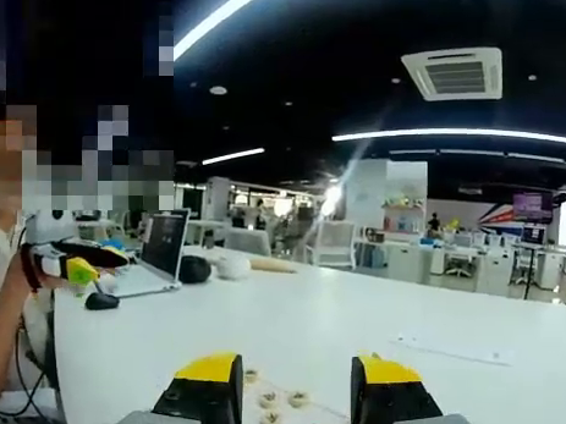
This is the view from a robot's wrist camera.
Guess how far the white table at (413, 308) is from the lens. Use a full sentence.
Measured from the camera, the white table at (413, 308) is 0.679 m away.
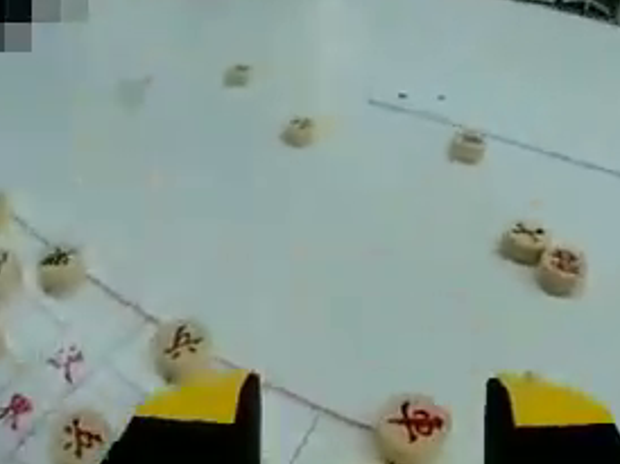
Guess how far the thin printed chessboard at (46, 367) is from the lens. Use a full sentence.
Measured from the camera, the thin printed chessboard at (46, 367) is 0.188 m away.
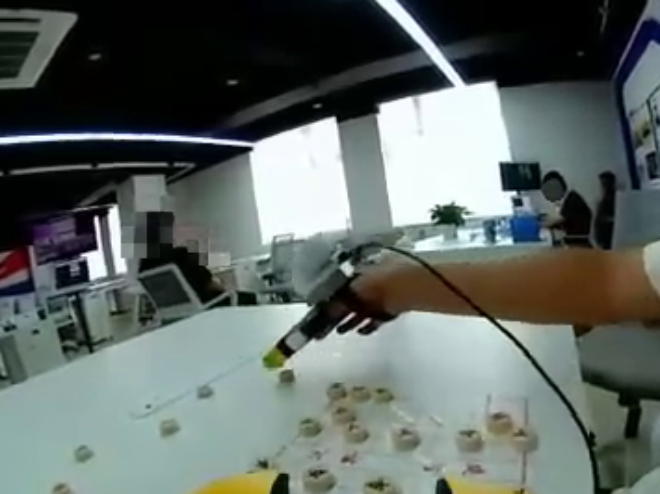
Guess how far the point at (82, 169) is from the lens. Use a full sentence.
Measured from the camera, the point at (82, 169) is 4.943 m away.
